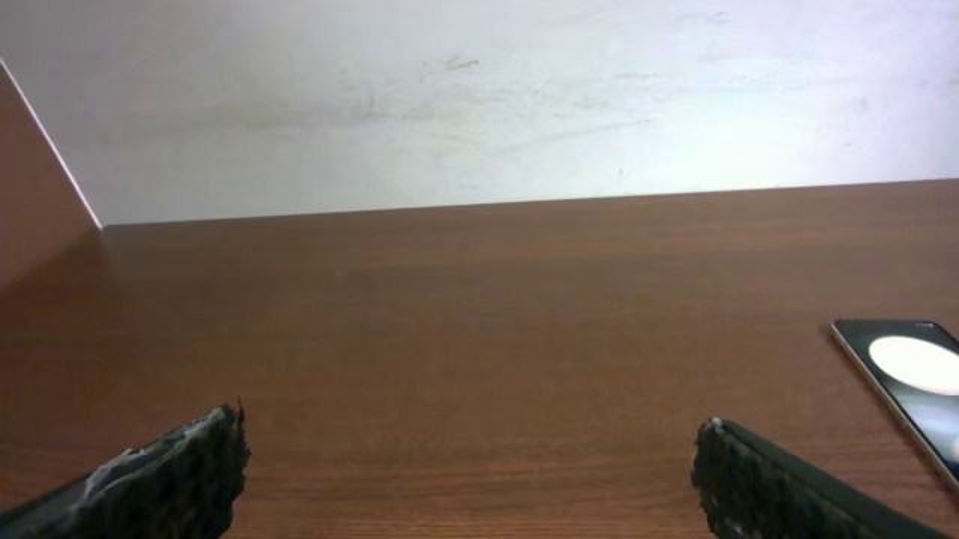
The TCP must translate sideways to align with the phone, by 29.7 centimeters right.
The z-distance from the camera to the phone is 33.6 centimeters.
